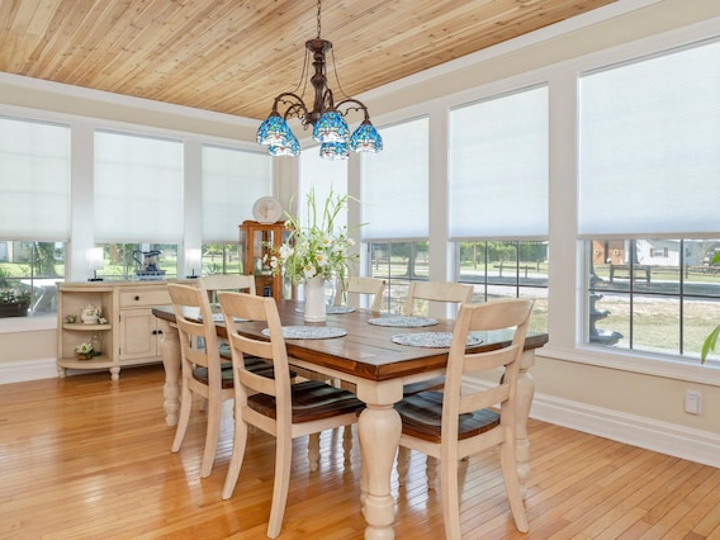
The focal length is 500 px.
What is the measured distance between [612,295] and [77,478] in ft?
11.3

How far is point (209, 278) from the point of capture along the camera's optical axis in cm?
370

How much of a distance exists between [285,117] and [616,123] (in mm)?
2184

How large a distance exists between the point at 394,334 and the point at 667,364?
6.02ft

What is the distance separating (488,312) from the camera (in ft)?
6.26

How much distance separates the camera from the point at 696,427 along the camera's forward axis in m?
2.99

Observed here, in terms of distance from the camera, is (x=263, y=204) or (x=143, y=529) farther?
(x=263, y=204)

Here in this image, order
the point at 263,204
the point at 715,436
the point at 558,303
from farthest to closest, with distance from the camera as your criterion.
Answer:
the point at 263,204, the point at 558,303, the point at 715,436

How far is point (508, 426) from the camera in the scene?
2.14m

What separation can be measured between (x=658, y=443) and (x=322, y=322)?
2.19m

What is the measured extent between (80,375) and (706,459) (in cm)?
507

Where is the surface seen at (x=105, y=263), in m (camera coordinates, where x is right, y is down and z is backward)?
(-2.65, -0.07, -5.17)

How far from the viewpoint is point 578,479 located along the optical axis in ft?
8.79

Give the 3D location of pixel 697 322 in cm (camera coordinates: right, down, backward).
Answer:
(204, 32, -308)

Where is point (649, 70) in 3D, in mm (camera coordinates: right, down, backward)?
(1840, -1269, -3228)

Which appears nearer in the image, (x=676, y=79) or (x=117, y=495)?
(x=117, y=495)

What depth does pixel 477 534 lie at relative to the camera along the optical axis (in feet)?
6.94

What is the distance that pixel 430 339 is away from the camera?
2284 millimetres

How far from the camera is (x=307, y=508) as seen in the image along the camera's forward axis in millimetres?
2332

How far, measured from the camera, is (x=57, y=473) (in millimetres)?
2671

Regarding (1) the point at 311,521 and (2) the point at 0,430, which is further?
(2) the point at 0,430

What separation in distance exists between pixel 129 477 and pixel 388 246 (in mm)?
3217

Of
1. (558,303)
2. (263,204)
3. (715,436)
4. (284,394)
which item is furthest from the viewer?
(263,204)
